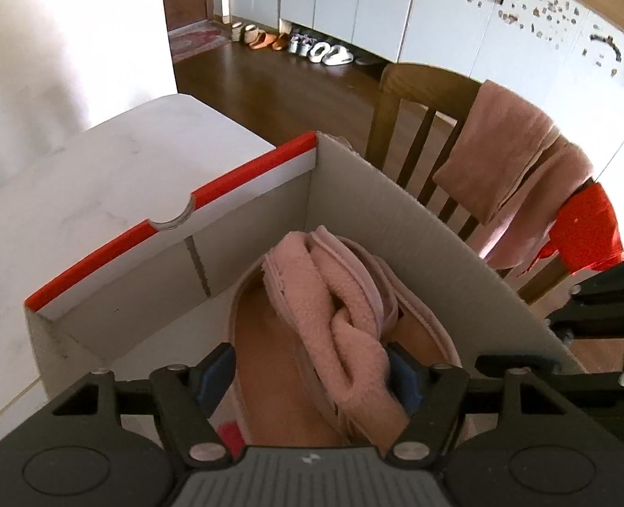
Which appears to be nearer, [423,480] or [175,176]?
[423,480]

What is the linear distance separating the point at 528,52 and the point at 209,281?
5.309 feet

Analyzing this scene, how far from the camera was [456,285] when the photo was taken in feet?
0.612

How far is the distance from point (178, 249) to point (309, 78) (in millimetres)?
1960

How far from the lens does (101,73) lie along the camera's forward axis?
2.762ft

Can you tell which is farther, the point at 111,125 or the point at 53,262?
the point at 111,125

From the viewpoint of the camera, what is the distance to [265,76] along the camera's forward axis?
185.4cm

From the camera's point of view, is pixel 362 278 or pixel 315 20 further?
pixel 315 20

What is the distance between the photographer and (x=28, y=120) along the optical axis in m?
0.734

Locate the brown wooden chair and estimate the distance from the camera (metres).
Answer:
(425, 87), 0.484 metres

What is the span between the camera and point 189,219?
0.186 meters

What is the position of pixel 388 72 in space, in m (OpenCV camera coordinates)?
(0.122, -0.289, 0.490)

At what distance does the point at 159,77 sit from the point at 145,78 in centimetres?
5.3

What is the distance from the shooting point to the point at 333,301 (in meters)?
0.156

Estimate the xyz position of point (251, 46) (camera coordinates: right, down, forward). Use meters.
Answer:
(-0.409, -1.432, 2.067)

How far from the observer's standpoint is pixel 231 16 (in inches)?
91.00

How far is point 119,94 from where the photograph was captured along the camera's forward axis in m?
0.949

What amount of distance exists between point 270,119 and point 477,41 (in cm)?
107.8
